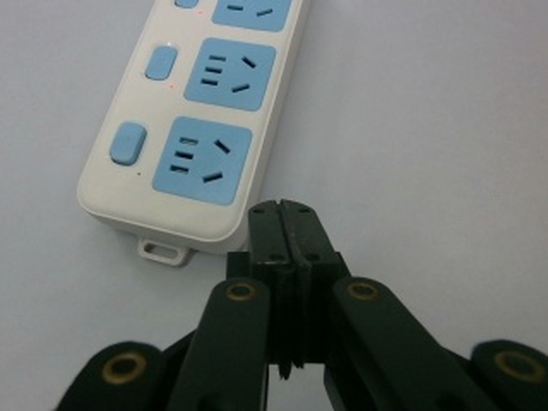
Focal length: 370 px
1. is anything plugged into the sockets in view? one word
No
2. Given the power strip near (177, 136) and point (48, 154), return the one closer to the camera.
the power strip near (177, 136)
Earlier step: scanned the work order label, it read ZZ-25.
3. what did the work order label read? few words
It read ZZ-25
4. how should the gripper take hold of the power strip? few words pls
grip across its narrow sides
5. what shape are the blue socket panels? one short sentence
They are roughly square with rounded corners.
